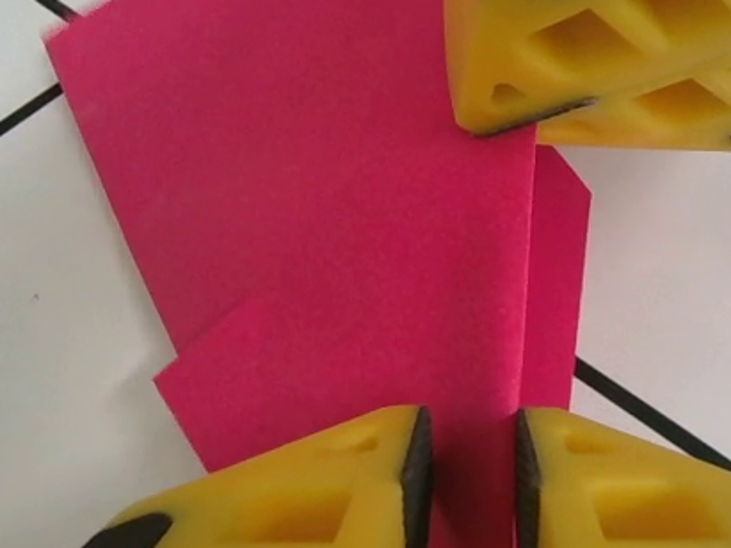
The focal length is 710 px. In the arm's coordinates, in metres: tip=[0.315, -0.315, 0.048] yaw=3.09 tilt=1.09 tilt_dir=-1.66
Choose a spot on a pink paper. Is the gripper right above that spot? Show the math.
Pink paper: at (306, 205)
Where the gripper would land: (467, 459)
Offset right in the picture ≈ -0.032 m
Offset up in the picture ≈ 0.053 m
Picture right, in the arm's axes = (cos(yaw), sin(yaw)) = (cos(3.09), sin(3.09)) = (-0.999, 0.052)
Picture up, in the arm's axes = (-sin(yaw), cos(yaw)) = (-0.052, -0.999)
Move = offset right × picture right + offset up × picture up = -0.032 × (-0.999, 0.052) + 0.053 × (-0.052, -0.999) = (0.029, -0.055) m
Target = tip + move = (0.315, -0.315) + (0.029, -0.055) = (0.344, -0.370) m
Length of the move = √(0.029² + (-0.055)²) = 0.062 m
Lined up (within 0.02 m)? 0.062 ≥ 0.02, so no
